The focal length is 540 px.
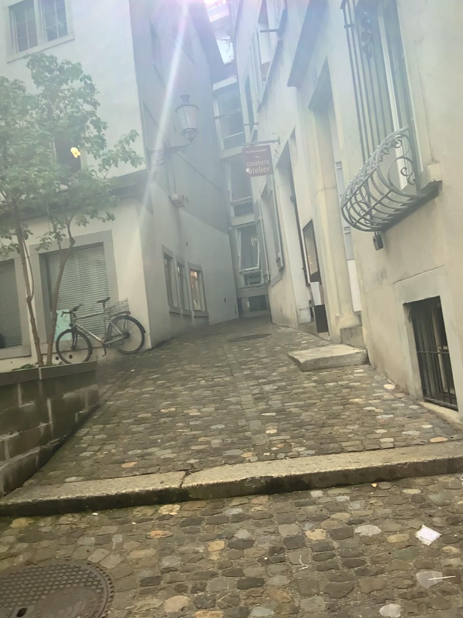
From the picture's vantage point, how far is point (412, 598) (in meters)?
2.03

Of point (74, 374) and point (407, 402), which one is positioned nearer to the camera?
point (407, 402)

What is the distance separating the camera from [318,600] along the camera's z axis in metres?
2.08

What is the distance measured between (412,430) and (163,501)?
1.59 meters

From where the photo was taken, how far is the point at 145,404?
4703 millimetres

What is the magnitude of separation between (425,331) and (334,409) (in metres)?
0.89

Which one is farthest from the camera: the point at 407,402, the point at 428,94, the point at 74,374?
the point at 74,374

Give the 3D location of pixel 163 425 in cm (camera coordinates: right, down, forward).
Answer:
(-51, 88, 413)

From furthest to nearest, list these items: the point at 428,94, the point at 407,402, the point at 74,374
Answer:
1. the point at 74,374
2. the point at 407,402
3. the point at 428,94

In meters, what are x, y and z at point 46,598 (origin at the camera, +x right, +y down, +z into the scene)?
(-0.77, 1.20, 2.29)

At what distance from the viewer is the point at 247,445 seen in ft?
11.6

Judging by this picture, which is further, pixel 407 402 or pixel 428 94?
pixel 407 402

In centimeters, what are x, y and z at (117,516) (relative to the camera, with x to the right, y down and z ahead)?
(-59, 108, 284)

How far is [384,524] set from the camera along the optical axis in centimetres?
251

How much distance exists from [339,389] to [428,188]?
75.0 inches

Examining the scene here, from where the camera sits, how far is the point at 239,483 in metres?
3.04

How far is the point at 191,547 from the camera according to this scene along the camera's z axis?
8.26 ft

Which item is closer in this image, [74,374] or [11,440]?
[11,440]

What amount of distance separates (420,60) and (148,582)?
10.2 ft

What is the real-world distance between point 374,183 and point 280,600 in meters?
2.44

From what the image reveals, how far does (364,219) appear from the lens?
13.5 feet

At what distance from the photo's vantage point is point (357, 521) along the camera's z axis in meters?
2.57

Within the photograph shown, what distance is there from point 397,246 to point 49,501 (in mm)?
2957
